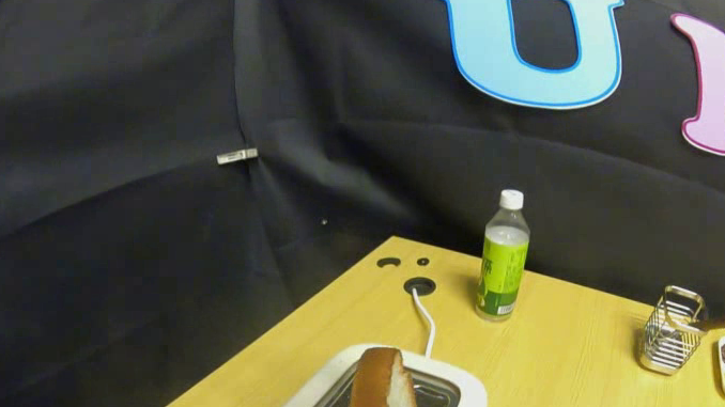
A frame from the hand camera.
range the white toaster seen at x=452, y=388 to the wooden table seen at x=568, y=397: 26.4 cm
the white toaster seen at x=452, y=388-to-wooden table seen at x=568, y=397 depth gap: 12.2 cm
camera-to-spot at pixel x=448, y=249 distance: 74.6 cm
